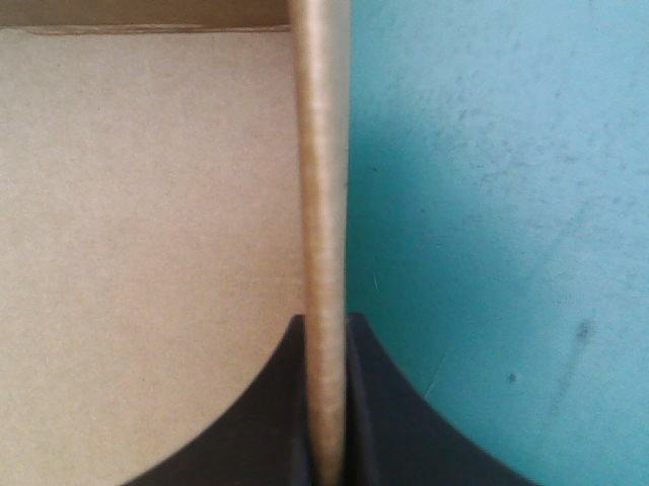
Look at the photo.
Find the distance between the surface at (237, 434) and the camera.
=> approximately 7.1 cm
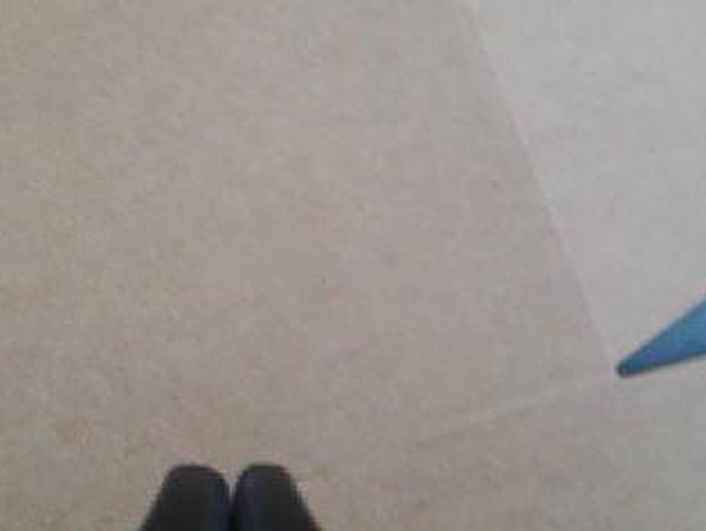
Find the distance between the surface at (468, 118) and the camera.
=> approximately 26.6 cm
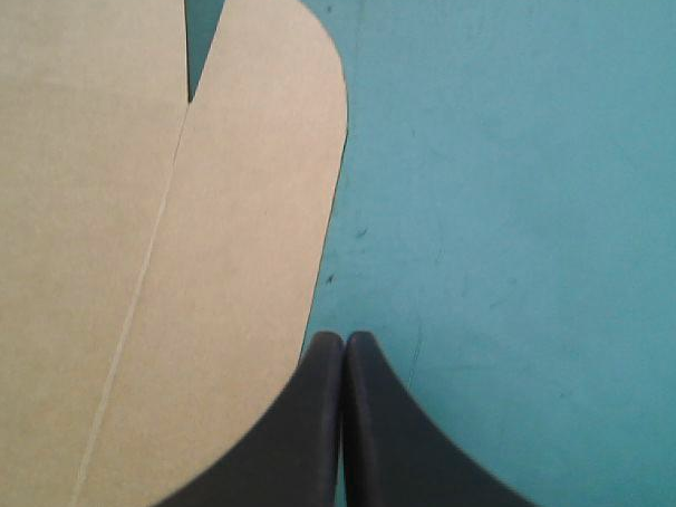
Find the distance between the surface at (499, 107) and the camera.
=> approximately 33.5 cm
